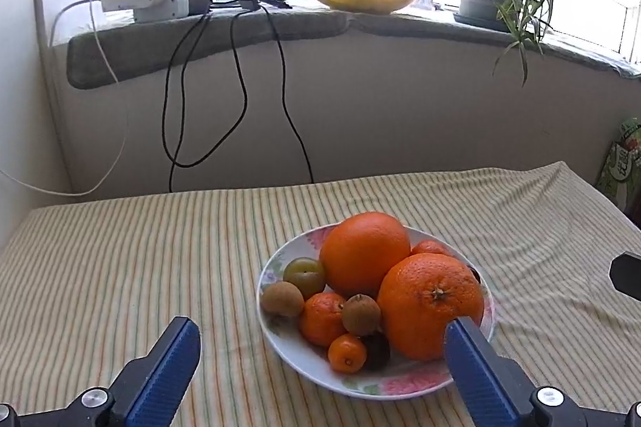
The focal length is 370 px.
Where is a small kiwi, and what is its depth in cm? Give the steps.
Pixel: (280, 299)
Opposite edges: (262, 293), (303, 304)
Apparent span = sqrt((303 - 262)**2 + (304 - 293)**2) = 42 px
Physical span ~ 2.9 cm
Depth = focal length * physical span / apparent span = 370 * 2.9 / 42 = 25.5 cm
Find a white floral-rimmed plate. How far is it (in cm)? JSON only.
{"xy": [405, 378], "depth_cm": 21.8}
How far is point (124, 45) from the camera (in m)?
0.43
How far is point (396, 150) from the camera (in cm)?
62.1
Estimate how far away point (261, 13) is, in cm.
46.5
